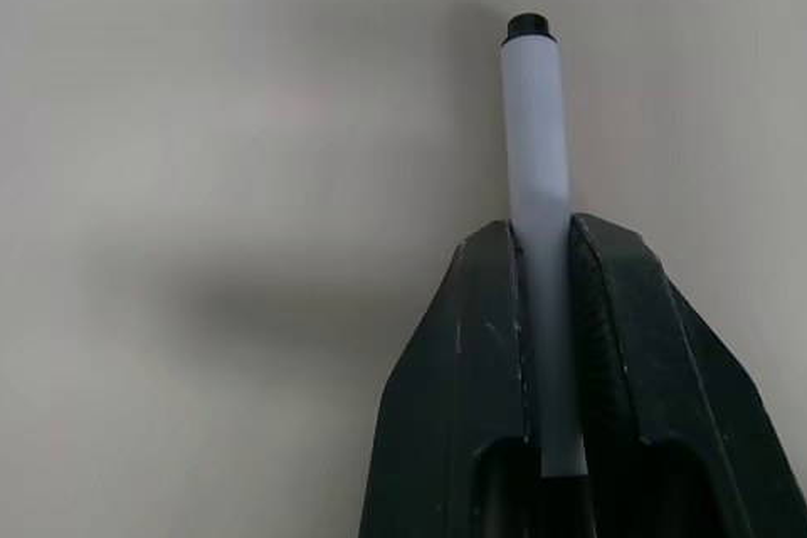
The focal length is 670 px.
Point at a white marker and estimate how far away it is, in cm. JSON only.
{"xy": [538, 179], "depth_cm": 9.3}
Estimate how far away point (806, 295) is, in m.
0.10
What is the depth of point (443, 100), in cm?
11.0
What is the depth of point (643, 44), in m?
0.12
